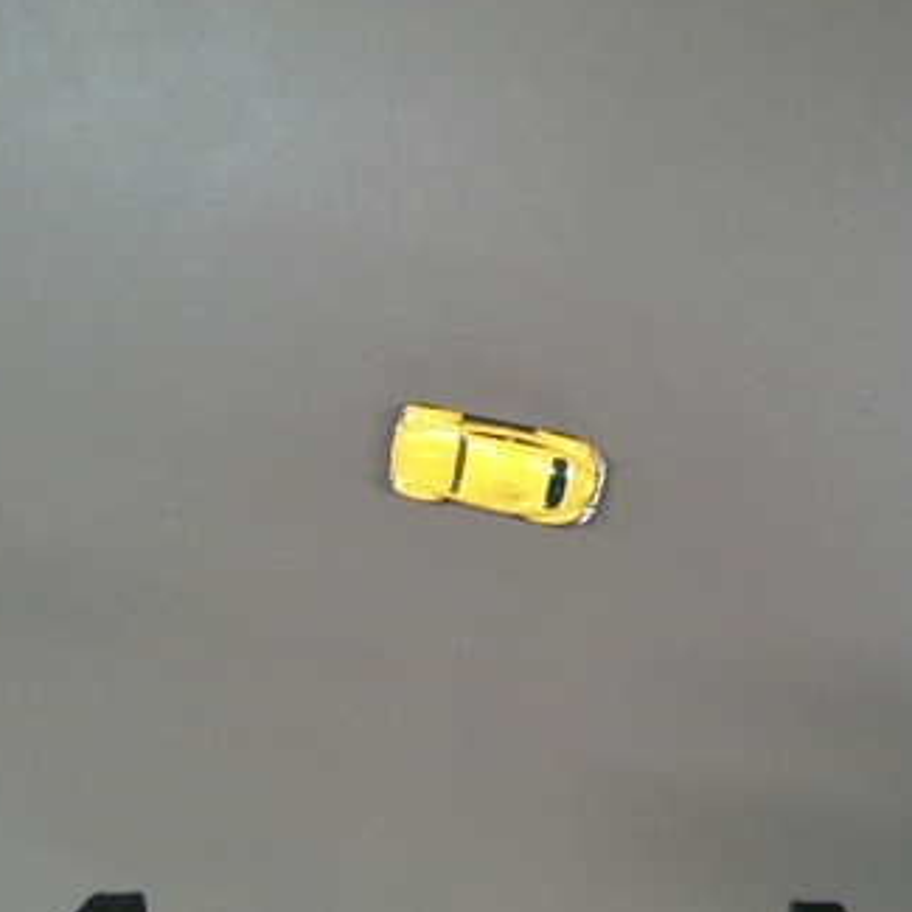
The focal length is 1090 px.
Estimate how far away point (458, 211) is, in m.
0.555
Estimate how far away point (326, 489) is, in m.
0.581
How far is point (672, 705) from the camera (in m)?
0.595
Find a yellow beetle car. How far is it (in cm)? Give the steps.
Location: (537, 475)
Edges: (393, 446), (603, 488)
Span in pixels = √((603 - 393)² + (488 - 446)²) = 214 px
Physical span ≈ 10.8 cm
Distance from the camera = focal length × physical span / span in pixels = 1090 × 10.8 / 214 = 55.0 cm
